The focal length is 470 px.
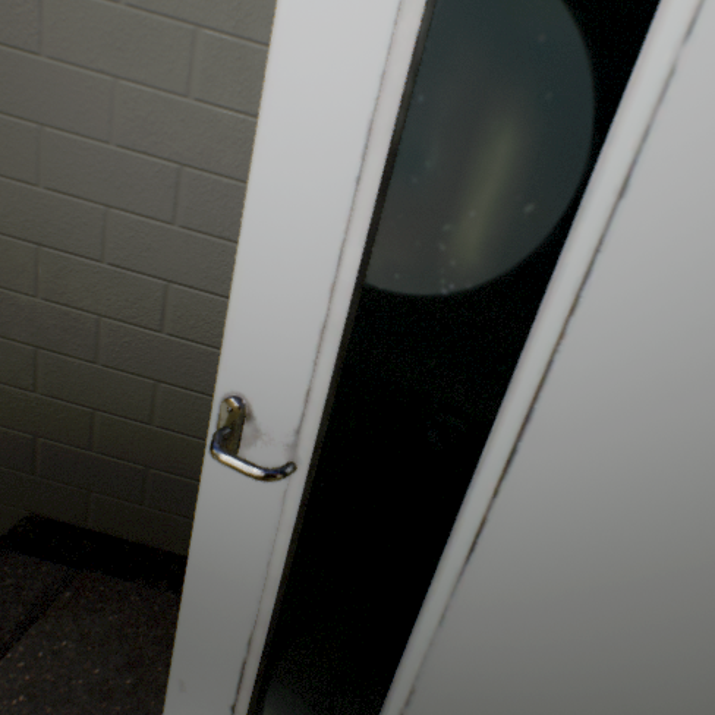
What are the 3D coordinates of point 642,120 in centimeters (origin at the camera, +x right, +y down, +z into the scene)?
(31, -26, 50)

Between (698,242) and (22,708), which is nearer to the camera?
(698,242)

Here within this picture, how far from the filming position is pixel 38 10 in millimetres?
1249

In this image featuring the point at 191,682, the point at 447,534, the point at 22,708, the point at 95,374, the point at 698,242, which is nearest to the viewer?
the point at 698,242

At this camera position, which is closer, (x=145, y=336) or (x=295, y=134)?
(x=295, y=134)

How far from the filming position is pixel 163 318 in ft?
4.84

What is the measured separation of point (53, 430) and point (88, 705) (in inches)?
33.3

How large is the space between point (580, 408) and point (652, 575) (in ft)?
0.84

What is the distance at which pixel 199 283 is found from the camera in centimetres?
142

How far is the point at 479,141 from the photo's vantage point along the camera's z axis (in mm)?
600

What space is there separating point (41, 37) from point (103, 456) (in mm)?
1243

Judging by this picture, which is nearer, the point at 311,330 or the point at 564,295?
the point at 564,295

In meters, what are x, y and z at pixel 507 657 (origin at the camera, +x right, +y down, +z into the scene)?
(0.24, 0.48, 0.74)

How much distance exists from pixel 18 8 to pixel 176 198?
1.91 feet

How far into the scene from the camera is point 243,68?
4.02ft

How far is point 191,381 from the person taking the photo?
1.53 m

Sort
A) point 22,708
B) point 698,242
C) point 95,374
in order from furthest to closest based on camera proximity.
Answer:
1. point 95,374
2. point 22,708
3. point 698,242

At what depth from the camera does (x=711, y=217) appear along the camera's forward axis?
19.9 inches

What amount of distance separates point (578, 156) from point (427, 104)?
20 cm

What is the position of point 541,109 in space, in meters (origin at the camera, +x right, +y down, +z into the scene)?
(0.23, -0.30, 0.57)

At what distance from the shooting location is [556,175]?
0.58 metres

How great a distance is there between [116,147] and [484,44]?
1.13 meters

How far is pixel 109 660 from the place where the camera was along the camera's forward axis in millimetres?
1369
